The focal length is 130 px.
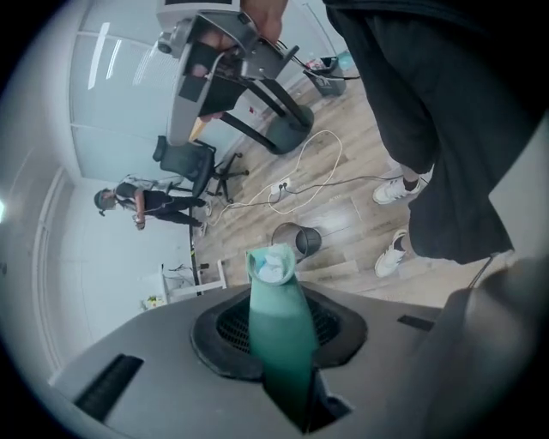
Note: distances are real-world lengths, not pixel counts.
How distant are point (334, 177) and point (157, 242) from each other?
9.555 ft

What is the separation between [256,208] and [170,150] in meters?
1.38

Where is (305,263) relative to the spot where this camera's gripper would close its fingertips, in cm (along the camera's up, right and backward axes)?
(-27.7, 22.6, -82.5)

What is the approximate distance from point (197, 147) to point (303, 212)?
4.983 feet

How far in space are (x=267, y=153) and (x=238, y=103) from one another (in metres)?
0.78

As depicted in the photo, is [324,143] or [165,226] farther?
[165,226]

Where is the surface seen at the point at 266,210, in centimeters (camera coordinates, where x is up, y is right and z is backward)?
(9.2, -8.2, -125.2)

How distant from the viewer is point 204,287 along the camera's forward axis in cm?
124.3

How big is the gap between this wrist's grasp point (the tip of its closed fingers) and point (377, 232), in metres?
0.80

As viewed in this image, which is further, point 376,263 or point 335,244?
point 335,244

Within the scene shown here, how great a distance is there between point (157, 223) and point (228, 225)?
1.69 metres

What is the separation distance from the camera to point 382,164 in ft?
2.08

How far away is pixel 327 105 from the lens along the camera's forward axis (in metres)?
0.87

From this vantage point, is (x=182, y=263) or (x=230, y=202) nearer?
(x=230, y=202)

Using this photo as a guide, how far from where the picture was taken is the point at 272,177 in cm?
123.2

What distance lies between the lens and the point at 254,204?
138.2 centimetres

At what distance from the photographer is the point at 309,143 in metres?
0.98

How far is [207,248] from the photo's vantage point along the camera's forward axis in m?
2.22

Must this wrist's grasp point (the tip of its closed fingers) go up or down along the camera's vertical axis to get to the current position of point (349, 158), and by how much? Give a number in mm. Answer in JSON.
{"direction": "up", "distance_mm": 479}

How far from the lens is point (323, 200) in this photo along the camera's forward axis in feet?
2.89

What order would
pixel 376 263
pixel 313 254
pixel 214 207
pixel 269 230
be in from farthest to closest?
pixel 214 207
pixel 269 230
pixel 313 254
pixel 376 263

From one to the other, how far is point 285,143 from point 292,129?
0.16 metres

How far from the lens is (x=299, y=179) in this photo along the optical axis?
1024mm

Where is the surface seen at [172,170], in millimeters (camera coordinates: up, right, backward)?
(671, -1369, -1414)

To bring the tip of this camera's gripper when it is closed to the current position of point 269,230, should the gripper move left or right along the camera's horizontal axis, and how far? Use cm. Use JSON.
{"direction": "left", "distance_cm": 5.5}

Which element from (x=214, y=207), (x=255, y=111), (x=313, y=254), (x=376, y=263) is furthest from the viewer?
(x=214, y=207)

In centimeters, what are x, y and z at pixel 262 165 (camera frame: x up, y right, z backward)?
(60.0, -12.9, -134.5)
